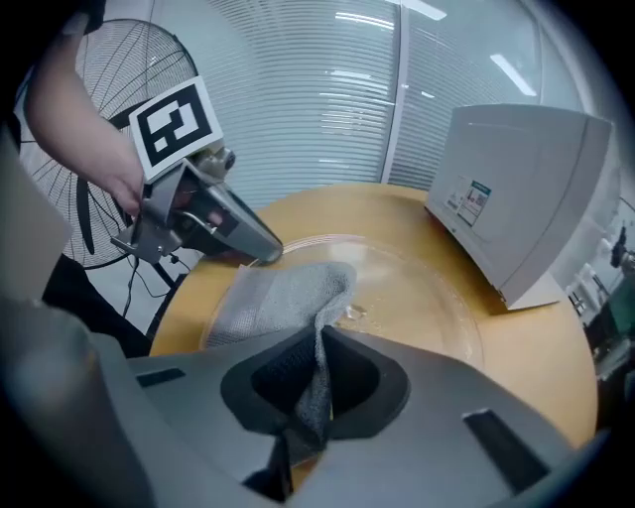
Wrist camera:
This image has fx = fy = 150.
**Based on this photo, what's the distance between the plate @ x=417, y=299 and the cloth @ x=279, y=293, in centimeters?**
approx 14.4cm

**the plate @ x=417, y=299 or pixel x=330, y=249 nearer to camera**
the plate @ x=417, y=299

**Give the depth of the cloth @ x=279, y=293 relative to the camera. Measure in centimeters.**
The camera is 12.7cm from the cloth @ x=279, y=293.

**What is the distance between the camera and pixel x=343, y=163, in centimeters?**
It's about 57.6cm away.

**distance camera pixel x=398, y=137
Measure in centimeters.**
Somewhere near 47.8cm.

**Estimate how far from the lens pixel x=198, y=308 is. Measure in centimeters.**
12.5cm.

